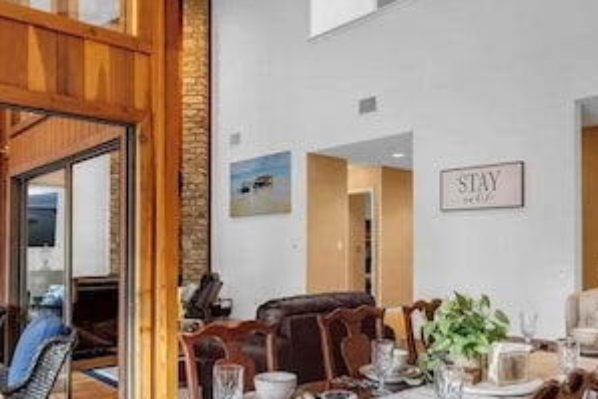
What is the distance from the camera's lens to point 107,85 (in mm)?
3146

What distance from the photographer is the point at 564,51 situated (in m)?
5.35

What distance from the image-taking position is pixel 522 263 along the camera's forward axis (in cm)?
547

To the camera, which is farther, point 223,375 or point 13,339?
point 13,339

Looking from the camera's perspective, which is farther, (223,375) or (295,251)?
(295,251)

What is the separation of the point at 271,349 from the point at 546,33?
4.42m

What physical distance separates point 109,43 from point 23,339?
1749 millimetres

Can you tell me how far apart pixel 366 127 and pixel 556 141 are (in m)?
2.31

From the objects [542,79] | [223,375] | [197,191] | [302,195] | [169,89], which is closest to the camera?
[223,375]

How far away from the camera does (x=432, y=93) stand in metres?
6.35

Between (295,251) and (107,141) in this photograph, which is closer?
(107,141)

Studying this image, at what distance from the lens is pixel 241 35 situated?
9007 mm

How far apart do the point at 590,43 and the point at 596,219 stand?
1985 millimetres

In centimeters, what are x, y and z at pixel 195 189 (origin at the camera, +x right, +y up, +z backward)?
(-161, 13, -943)

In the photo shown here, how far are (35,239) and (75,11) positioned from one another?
78.1 inches

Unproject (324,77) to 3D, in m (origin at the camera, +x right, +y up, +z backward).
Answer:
(0.32, 1.51, -7.59)

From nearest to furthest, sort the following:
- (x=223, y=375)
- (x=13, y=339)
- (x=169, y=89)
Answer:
(x=223, y=375) < (x=169, y=89) < (x=13, y=339)

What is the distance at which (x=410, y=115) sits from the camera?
6.55 m

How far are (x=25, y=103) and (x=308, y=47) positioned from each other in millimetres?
5416

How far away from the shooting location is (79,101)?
302 cm

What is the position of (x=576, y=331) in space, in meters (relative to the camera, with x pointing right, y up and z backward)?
(1.39, -0.67, -2.88)

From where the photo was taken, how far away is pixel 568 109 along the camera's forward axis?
5269 millimetres

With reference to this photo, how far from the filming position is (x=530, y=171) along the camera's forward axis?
216 inches
